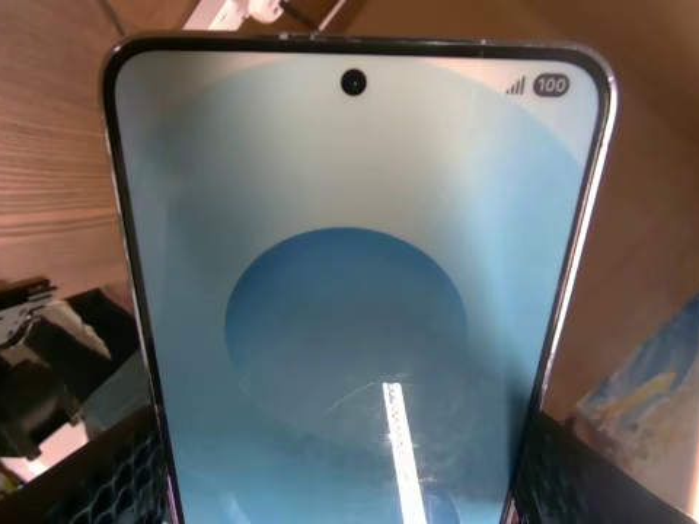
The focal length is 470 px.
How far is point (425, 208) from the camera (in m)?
0.073
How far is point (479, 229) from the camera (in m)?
0.074
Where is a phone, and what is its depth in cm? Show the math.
Pixel: (358, 173)
Edge pixels: (133, 279), (573, 279)
Apparent span = 573 − 133 = 440 px
Actual span ≈ 7.3 cm
Distance = focal length × actual span / apparent span = 470 × 7.3 / 440 = 7.8 cm
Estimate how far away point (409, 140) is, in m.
0.070
